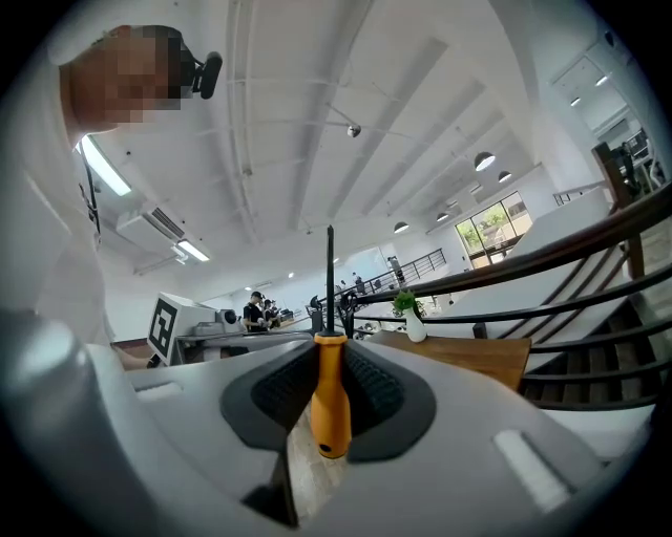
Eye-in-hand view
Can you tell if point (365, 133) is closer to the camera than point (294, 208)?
Yes.
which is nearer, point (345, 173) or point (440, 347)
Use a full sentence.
Checking point (345, 173) against point (440, 347), the one with less depth is point (440, 347).
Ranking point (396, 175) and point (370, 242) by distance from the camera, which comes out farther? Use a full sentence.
Of point (396, 175) and point (370, 242), the more distant from the viewpoint is point (370, 242).
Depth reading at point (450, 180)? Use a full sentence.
From where the picture was taken, point (450, 180) is about 5.43 m away.
